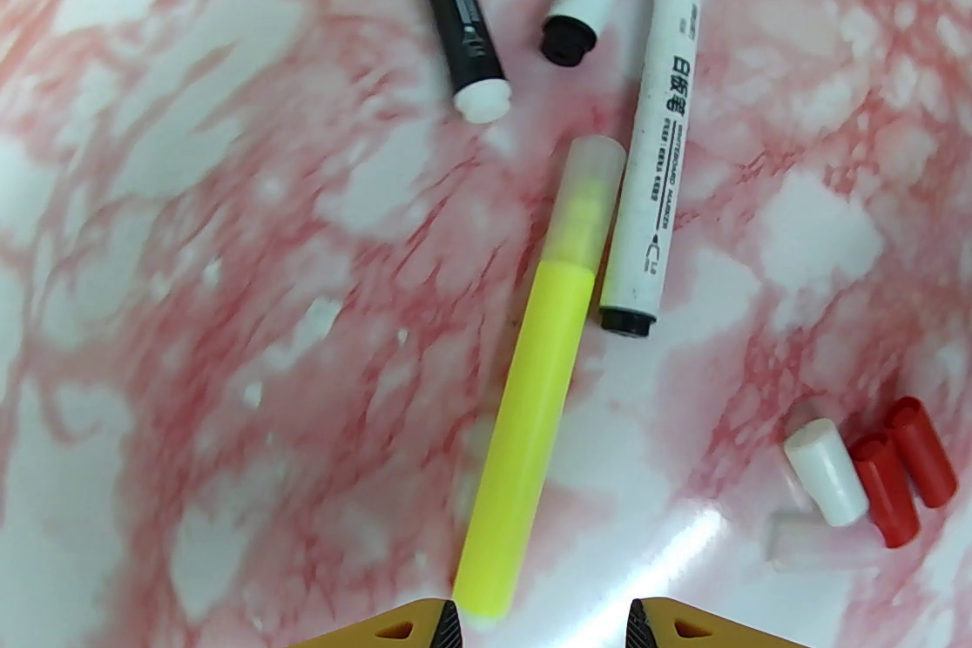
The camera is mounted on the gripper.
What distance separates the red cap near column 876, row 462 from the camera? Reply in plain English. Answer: 150 mm.
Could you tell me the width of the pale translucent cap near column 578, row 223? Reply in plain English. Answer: About 15 mm across.
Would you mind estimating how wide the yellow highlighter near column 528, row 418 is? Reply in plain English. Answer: 15 mm or so.
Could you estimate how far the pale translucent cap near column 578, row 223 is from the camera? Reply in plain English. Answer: Depth: 147 mm.
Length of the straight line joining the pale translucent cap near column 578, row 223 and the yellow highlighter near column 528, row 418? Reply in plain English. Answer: I'd say 50 mm.
